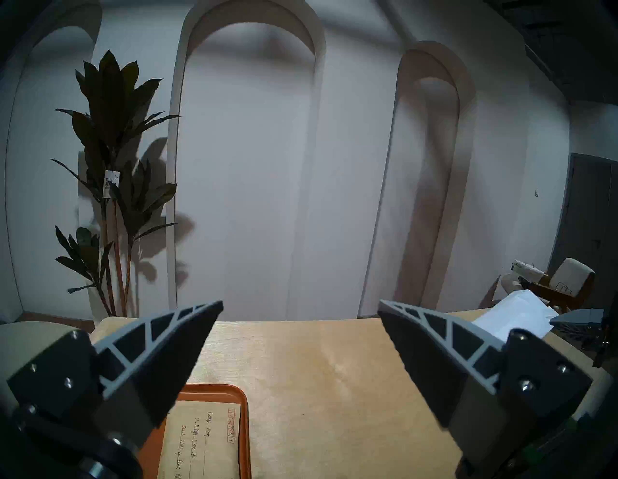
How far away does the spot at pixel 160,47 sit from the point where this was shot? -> 0.98 metres
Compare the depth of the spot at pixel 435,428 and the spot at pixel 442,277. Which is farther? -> the spot at pixel 442,277
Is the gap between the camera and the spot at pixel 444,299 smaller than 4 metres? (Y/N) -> Y
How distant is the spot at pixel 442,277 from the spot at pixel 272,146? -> 1.73 metres
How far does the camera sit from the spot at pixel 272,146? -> 1.45 metres
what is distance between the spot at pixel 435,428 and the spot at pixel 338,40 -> 1.72 metres
